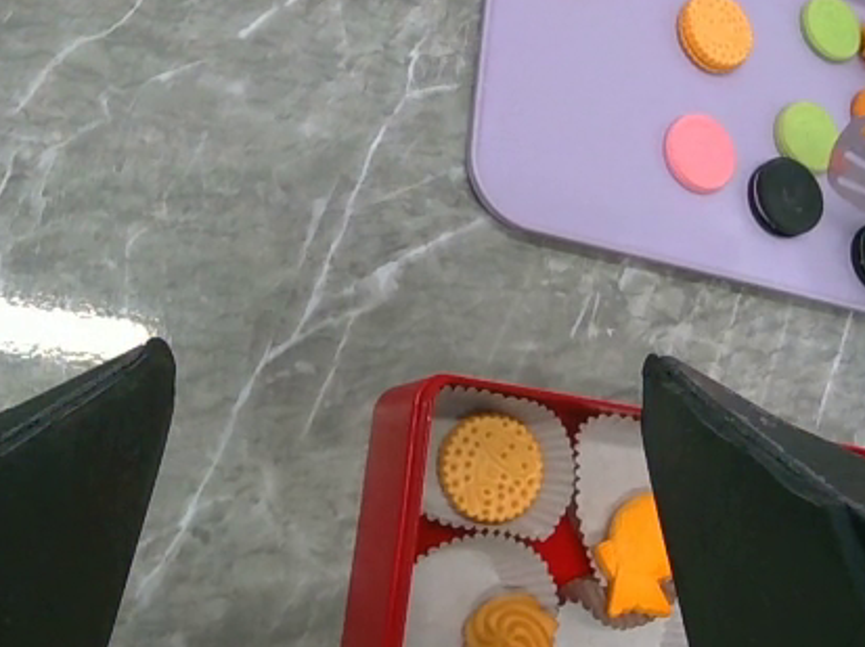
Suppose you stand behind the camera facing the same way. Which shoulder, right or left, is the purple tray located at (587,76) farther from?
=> left
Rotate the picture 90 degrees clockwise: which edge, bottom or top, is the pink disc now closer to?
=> bottom
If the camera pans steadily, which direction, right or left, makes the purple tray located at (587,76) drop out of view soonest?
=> left
